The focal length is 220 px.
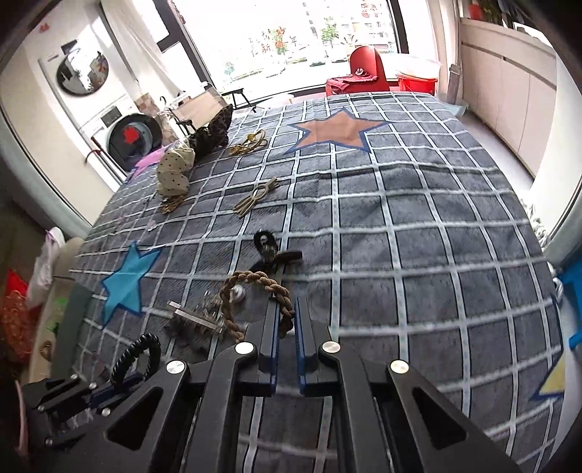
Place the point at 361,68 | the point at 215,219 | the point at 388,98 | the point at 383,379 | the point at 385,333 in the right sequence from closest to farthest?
the point at 383,379
the point at 385,333
the point at 215,219
the point at 388,98
the point at 361,68

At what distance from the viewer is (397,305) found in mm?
125

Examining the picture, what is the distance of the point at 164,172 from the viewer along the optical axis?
0.265m

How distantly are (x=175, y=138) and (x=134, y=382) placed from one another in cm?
221.6

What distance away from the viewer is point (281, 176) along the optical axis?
23.5 centimetres

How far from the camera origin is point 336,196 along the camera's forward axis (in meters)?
0.193

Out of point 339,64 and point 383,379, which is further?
point 339,64

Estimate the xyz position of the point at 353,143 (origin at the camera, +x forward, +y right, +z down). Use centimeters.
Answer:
(23.9, 8.2, -12.6)

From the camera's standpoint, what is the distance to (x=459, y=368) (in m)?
0.087

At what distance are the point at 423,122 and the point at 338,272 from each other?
267mm

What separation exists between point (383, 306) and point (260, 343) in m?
0.084

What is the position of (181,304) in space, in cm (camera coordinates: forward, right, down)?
(17.7, -9.0, 4.9)

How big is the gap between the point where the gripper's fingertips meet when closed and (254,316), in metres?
0.034

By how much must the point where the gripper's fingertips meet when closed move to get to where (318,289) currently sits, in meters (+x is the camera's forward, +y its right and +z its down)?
(0.020, 0.022, -0.009)

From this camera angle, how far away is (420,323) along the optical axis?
11.3 centimetres

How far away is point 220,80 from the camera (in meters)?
1.566

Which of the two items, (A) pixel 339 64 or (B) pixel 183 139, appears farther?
(A) pixel 339 64

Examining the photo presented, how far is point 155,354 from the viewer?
0.138 meters

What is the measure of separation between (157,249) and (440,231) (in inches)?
11.26

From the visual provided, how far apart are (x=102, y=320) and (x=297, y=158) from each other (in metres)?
0.316

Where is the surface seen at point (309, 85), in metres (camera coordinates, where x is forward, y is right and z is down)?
(1.572, 0.215, -1.430)

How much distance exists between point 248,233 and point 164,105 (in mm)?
2073

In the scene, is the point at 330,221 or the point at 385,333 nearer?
the point at 385,333

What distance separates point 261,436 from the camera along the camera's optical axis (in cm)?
10.0

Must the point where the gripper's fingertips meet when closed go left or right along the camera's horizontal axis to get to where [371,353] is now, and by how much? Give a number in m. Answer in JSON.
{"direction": "right", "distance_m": 0.050}

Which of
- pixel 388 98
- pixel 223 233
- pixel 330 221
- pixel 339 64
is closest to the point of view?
pixel 330 221

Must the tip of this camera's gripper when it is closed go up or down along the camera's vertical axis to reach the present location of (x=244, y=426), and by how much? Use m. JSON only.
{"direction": "down", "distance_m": 0.075}
